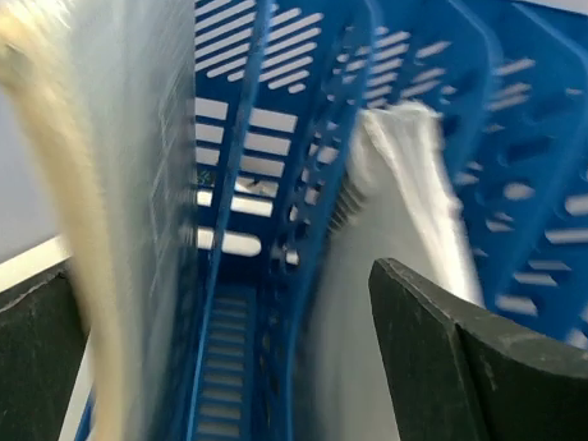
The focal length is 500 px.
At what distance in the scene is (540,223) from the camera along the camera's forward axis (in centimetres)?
27.7

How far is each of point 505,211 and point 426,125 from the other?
9.0cm

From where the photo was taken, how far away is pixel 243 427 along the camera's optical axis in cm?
36.6

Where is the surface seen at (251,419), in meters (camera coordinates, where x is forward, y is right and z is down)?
(0.372, -0.032, 0.148)

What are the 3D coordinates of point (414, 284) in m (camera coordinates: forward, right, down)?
(0.122, 0.028, 0.015)

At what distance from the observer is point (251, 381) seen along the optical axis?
0.40 metres

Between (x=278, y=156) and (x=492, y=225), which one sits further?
(x=278, y=156)

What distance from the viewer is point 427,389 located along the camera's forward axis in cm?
10.6

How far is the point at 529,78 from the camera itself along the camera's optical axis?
0.969ft

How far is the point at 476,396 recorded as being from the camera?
0.276 ft

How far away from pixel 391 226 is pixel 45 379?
0.14 meters

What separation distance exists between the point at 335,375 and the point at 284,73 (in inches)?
7.93

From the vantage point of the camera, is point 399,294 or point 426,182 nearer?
point 399,294

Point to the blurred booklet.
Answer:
(125,221)

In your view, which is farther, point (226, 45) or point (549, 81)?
point (226, 45)

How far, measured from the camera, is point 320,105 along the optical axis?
12.86 inches

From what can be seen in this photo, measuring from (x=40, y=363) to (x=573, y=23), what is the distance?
1.132 ft

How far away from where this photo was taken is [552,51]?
283mm
